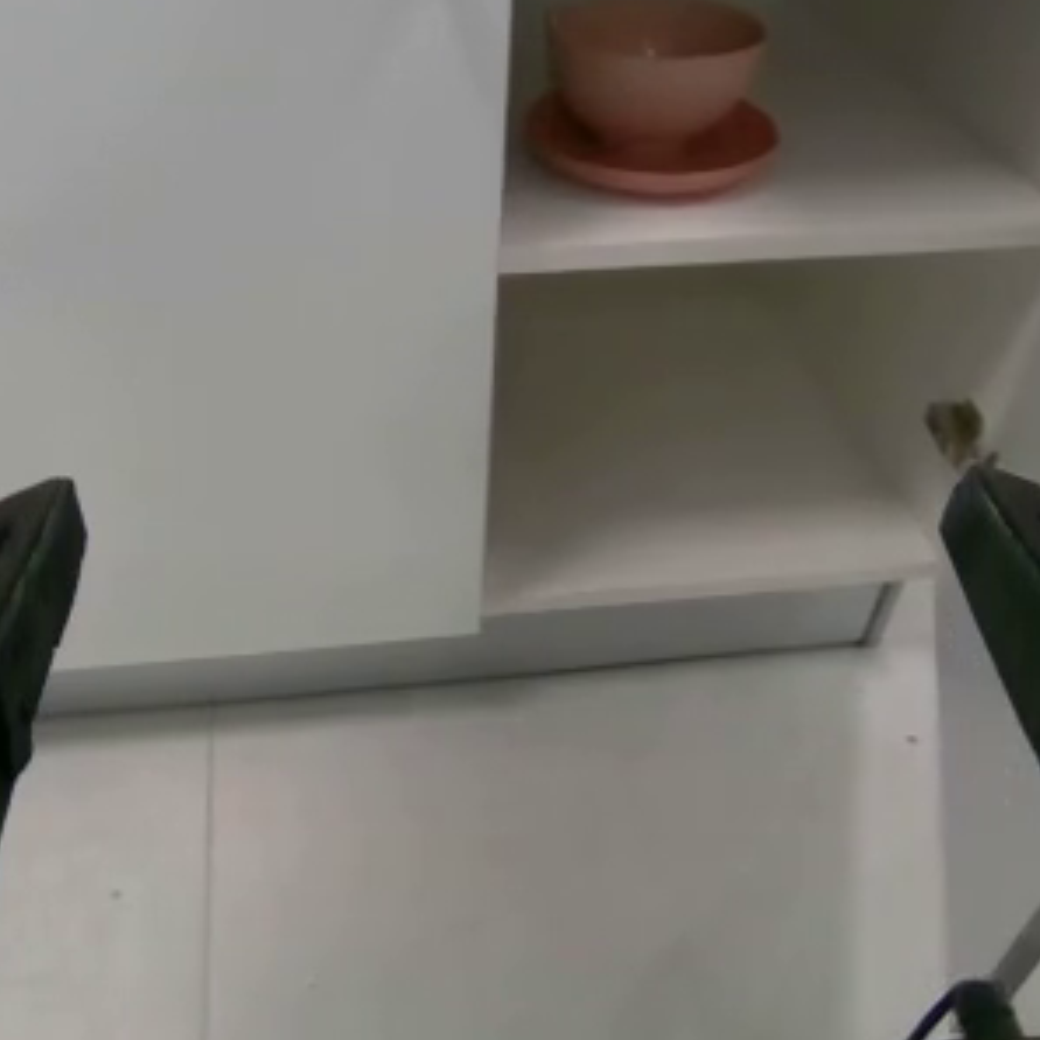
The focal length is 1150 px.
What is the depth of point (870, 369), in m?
0.97
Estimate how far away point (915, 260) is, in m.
0.89
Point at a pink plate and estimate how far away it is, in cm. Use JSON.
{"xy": [719, 159], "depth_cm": 74.9}
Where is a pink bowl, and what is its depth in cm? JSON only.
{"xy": [635, 106], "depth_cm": 73.9}
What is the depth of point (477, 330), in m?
0.70
